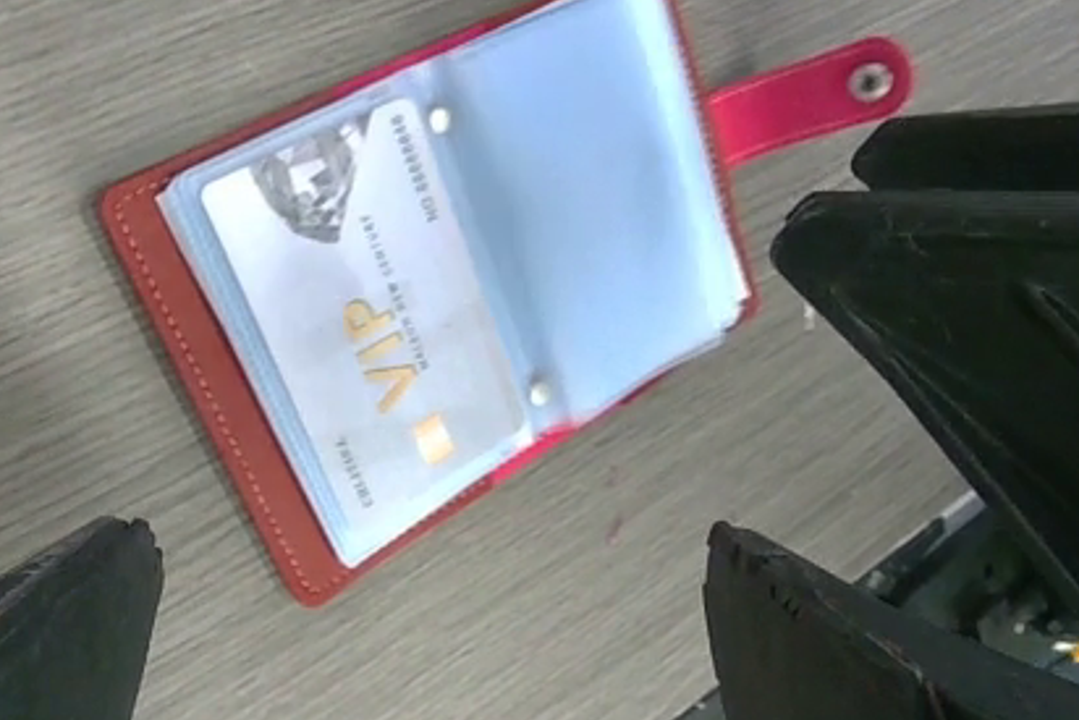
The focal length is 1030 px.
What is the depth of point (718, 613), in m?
0.144
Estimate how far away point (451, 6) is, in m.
0.239
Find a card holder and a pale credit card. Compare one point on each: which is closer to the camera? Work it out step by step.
Card holder: pixel (566, 92), depth ~ 24.8 cm
Pale credit card: pixel (339, 236), depth ~ 22.4 cm
Depths: 22.4 < 24.8
Closer: pale credit card
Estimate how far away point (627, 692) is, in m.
0.302
